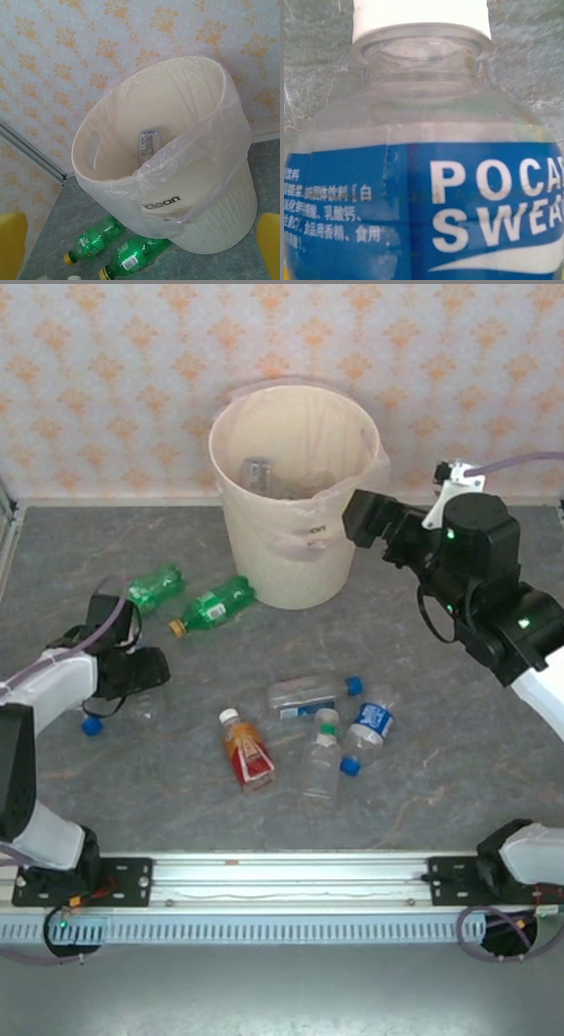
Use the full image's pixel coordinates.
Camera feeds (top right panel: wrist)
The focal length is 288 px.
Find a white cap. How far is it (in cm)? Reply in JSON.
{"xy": [420, 12], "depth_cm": 6.6}
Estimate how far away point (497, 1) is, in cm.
11.3
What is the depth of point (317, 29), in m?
0.101
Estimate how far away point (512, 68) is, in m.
0.116
